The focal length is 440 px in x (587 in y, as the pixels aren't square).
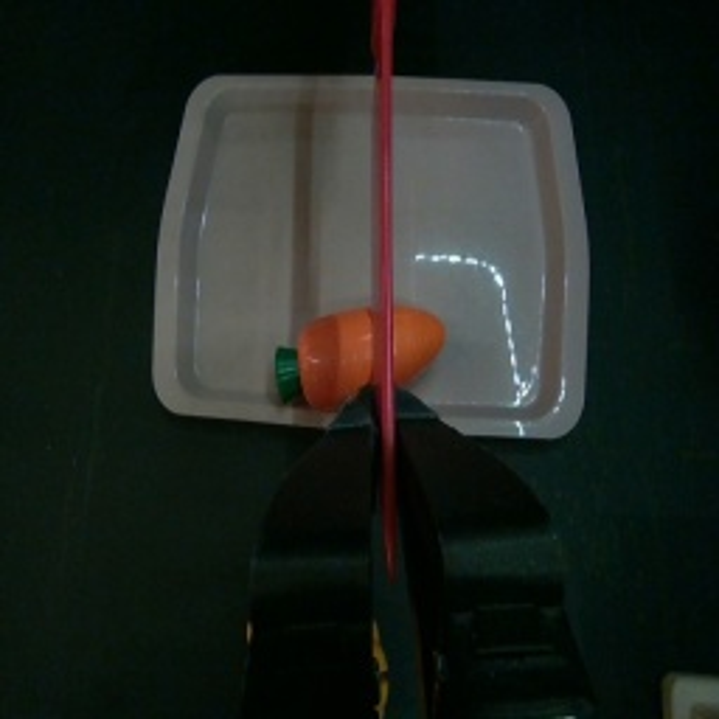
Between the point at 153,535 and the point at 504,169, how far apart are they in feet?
0.72

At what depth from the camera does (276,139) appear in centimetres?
23.7

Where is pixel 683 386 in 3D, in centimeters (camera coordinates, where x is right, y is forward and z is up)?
(15.5, 21.0, -1.0)

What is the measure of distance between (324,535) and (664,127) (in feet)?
0.88

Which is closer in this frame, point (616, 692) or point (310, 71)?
point (616, 692)

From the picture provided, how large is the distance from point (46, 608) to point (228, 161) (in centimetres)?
17.9

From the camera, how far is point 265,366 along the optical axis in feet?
0.69

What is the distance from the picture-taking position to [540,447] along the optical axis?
20.4 centimetres

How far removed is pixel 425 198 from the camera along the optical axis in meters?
0.23

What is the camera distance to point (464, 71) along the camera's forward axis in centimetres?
24.8

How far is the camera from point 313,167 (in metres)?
0.23

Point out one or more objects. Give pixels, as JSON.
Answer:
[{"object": "knife", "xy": [380, 169]}]

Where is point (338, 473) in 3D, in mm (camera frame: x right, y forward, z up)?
(-5, 92, -18)

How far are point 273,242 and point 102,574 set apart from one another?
5.44 inches

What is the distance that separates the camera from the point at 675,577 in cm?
19.2

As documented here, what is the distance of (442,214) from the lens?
0.746 ft
